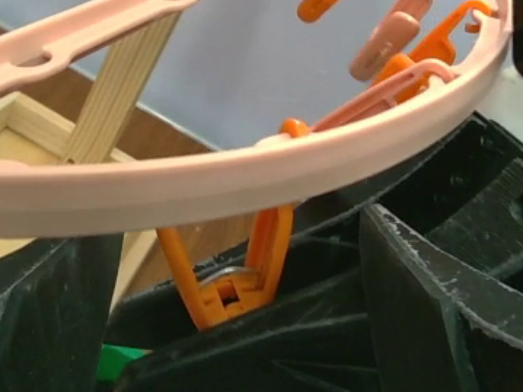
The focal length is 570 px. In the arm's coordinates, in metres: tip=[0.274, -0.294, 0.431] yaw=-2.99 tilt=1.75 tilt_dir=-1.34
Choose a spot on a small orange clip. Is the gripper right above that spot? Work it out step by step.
Small orange clip: pixel (229, 293)
Where the gripper would land: (212, 256)
Error right in the image ≈ 0.007 m
Error up in the image ≈ -0.009 m
Image right, in the arm's axes = (cos(yaw), sin(yaw)) = (cos(-2.99), sin(-2.99)) = (-0.989, -0.151)
Image up, in the arm's axes = (-sin(yaw), cos(yaw)) = (0.151, -0.989)
Move = error right * image right + error up * image up = 0.007 * (-0.989, -0.151) + (-0.009) * (0.151, -0.989) = (-0.008, 0.008) m
Target = tip + move = (0.274, -0.294) + (-0.008, 0.008) = (0.266, -0.286) m
Distance to move = sqrt((-0.008)^2 + 0.008^2) = 0.011 m
Lined up (within 0.02 m)? 0.011 < 0.02, so yes
